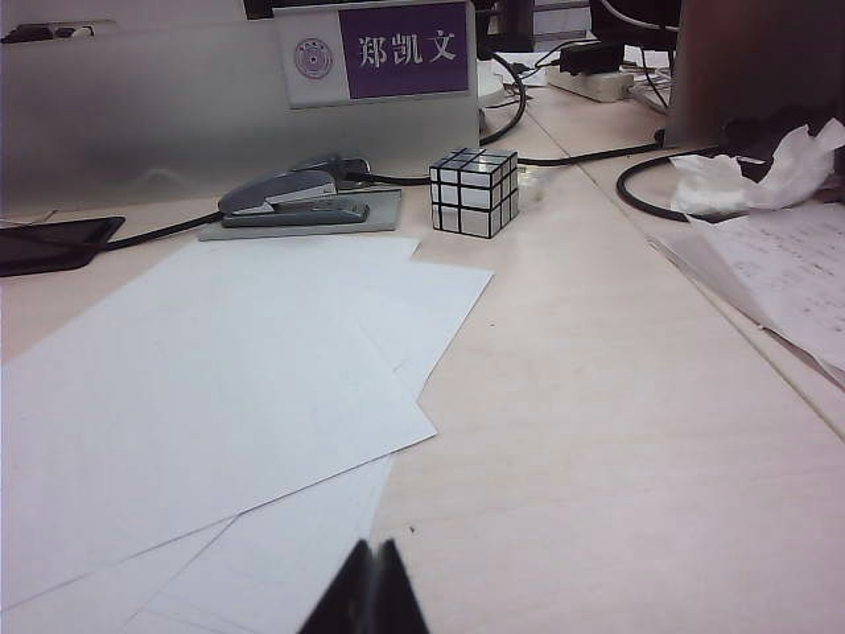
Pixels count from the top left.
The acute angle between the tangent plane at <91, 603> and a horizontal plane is 0 degrees.
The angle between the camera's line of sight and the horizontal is 33 degrees.
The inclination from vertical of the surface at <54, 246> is 88 degrees.
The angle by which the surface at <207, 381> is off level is 0 degrees.
